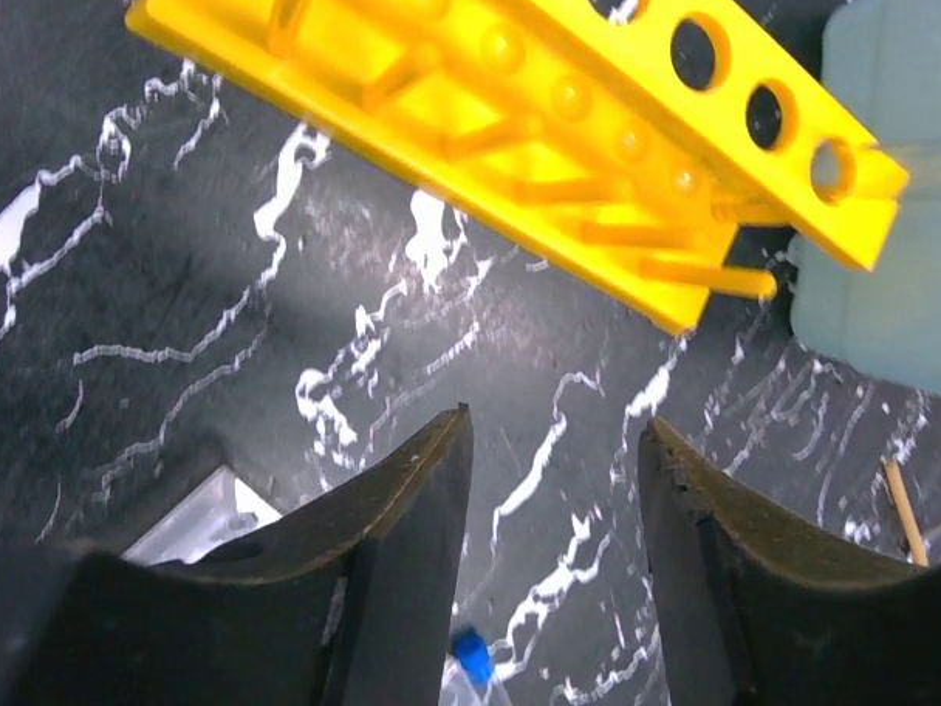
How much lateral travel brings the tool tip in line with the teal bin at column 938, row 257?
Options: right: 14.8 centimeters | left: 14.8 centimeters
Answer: right: 14.8 centimeters
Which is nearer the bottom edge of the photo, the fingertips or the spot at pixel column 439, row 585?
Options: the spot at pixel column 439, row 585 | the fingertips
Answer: the spot at pixel column 439, row 585
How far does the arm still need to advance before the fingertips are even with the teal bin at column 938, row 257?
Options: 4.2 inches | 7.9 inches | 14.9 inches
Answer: 4.2 inches
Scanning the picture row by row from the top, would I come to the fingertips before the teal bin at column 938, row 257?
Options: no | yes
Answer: no
